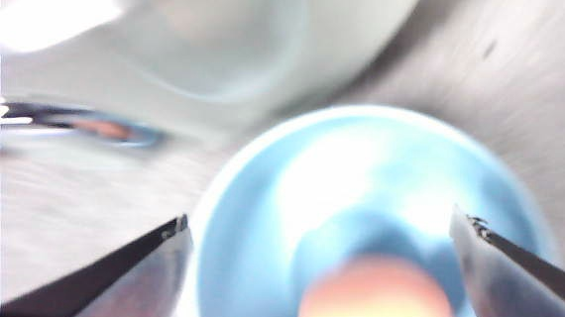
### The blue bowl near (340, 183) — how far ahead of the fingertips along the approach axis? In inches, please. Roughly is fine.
2in

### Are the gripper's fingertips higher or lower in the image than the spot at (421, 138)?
lower

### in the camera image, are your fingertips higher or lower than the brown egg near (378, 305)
higher

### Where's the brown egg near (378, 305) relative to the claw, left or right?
right

